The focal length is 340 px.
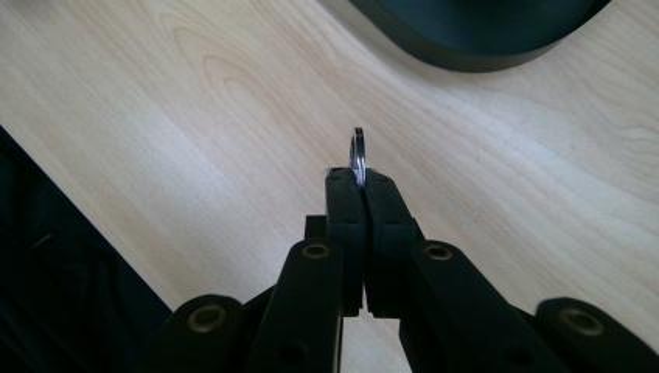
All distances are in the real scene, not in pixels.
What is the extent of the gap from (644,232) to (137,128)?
32.8cm

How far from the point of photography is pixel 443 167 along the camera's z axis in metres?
0.21

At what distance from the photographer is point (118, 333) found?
28.3cm

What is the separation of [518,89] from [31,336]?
1.343 feet

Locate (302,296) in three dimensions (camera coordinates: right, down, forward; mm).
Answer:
(-5, 20, 60)

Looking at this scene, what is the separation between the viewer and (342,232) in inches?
3.10

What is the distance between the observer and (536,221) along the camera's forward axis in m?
0.20

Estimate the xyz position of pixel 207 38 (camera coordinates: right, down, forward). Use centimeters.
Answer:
(-8.2, -10.0, 22.6)

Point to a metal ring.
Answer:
(358, 154)

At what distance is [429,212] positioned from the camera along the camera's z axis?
212 mm

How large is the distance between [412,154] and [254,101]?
0.356 ft

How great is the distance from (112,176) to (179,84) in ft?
0.26

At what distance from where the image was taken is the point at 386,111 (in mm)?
214

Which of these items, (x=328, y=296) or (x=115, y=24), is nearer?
(x=328, y=296)

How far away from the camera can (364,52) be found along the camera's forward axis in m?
0.22

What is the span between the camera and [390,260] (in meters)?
0.08

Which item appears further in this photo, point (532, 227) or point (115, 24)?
point (115, 24)

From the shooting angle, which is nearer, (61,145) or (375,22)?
(375,22)
